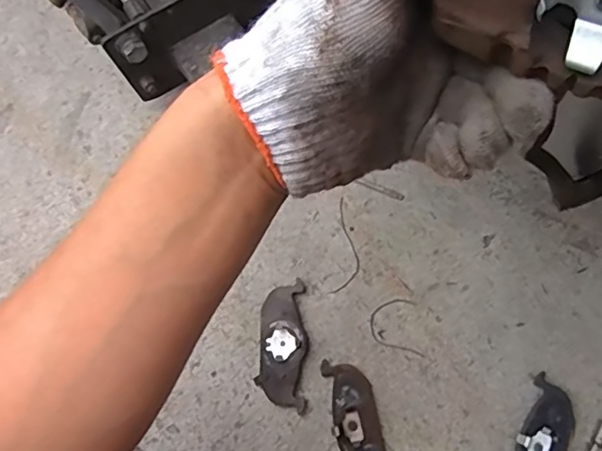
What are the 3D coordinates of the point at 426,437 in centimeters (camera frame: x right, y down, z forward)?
(13.6, 22.6, 59.5)

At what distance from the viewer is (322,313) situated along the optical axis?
65.1 cm

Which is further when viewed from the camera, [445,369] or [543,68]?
[445,369]

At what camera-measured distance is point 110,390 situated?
254mm

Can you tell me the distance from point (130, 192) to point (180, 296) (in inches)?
1.91

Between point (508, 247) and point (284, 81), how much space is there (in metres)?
0.524

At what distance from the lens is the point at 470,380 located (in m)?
0.606

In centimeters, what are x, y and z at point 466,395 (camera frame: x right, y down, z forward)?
(18.2, 18.5, 60.2)

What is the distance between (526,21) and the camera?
18.2 centimetres

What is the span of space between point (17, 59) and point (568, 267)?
0.799 metres

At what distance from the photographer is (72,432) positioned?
10.09 inches

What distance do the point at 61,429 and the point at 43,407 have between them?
0.042 feet

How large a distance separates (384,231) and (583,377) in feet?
0.895

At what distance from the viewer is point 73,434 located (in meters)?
0.257

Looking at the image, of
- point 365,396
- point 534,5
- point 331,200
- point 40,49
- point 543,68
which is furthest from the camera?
point 40,49

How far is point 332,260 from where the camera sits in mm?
670

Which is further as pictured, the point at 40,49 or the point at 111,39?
the point at 40,49

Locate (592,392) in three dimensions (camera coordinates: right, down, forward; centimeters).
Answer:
(31.6, 18.1, 58.5)

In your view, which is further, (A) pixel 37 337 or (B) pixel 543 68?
(A) pixel 37 337

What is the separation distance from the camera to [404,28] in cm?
18.5

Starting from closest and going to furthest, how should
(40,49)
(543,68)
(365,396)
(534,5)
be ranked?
(534,5) → (543,68) → (365,396) → (40,49)

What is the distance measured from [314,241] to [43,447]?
0.448m

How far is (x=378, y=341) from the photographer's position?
2.070ft
